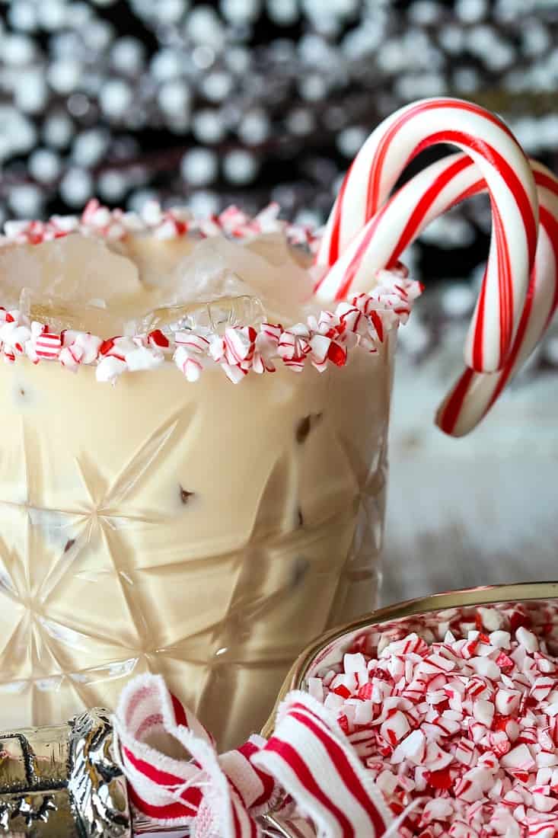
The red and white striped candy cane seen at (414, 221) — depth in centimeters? 30.1 centimeters
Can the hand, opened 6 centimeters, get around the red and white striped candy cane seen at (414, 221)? yes
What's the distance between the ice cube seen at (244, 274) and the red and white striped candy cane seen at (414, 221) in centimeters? 3.4 centimeters
